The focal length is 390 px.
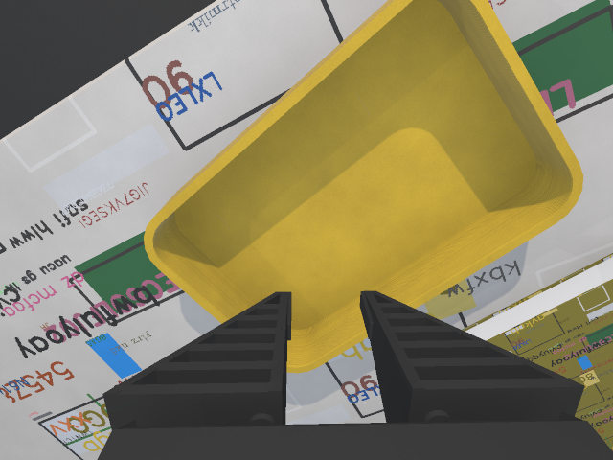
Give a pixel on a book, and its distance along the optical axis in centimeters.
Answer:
(566, 336), 25.3 centimeters

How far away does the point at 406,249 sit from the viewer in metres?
0.246

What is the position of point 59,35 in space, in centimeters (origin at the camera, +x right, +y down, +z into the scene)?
(-55.9, -44.0, 88.9)

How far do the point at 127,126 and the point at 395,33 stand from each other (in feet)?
0.496

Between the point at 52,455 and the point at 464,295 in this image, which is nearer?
the point at 464,295

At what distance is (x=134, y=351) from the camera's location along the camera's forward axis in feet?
0.962

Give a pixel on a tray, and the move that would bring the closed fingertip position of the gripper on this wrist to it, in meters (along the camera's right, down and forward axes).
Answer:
(374, 178), offset (0.032, -0.054, 0.088)

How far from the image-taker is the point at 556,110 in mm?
210

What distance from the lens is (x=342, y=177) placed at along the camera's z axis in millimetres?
227

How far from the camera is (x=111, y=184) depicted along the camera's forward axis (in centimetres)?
23.5

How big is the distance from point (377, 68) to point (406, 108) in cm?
2.6

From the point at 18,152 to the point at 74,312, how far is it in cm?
11.6

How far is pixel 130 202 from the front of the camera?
0.240 meters

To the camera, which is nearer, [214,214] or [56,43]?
[214,214]

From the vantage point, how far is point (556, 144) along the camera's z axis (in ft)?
0.591

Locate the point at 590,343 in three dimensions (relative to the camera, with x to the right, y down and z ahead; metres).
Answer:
(0.185, 0.074, 0.255)

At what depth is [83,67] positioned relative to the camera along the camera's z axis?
36.11 inches

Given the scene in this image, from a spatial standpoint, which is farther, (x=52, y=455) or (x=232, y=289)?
(x=52, y=455)

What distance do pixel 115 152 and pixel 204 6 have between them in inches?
30.65
